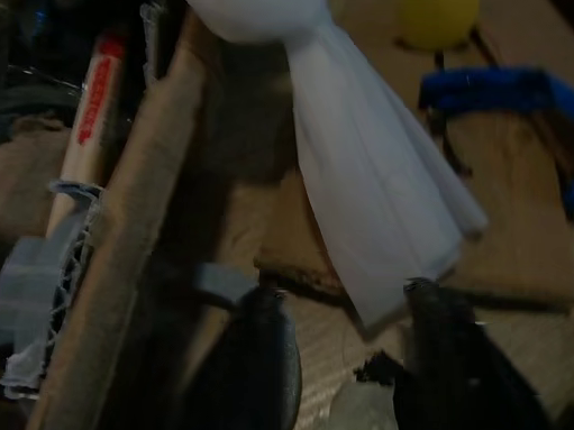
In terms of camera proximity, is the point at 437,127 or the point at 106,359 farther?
the point at 437,127

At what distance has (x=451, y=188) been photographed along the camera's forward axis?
0.123 m

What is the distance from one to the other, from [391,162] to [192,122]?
0.050 meters

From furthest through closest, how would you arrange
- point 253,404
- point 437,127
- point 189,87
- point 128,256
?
point 437,127, point 189,87, point 128,256, point 253,404

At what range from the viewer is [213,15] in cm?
11.0

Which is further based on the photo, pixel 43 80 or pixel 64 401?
pixel 43 80

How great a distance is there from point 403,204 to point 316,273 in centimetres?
2.9

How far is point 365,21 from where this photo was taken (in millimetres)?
192

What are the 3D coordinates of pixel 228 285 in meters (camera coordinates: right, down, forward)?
(-0.016, 0.019, 0.124)

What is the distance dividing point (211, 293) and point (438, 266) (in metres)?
0.060

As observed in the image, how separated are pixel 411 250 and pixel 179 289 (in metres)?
0.064

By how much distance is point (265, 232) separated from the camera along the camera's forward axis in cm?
13.1

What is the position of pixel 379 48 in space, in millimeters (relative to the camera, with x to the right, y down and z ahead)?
(36, -65, 180)

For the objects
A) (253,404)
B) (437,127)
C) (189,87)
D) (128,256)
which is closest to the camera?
(253,404)

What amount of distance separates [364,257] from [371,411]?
38mm

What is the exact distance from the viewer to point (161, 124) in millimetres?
105

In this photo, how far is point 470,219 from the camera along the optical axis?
12.4 centimetres

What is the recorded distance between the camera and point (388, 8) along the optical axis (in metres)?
0.195

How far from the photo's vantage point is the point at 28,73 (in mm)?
144

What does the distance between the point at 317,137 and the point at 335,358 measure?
57mm

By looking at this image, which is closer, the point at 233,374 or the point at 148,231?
the point at 233,374

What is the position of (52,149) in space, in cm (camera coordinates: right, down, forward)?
(-6.8, -1.9, 13.4)

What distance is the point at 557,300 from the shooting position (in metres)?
0.119
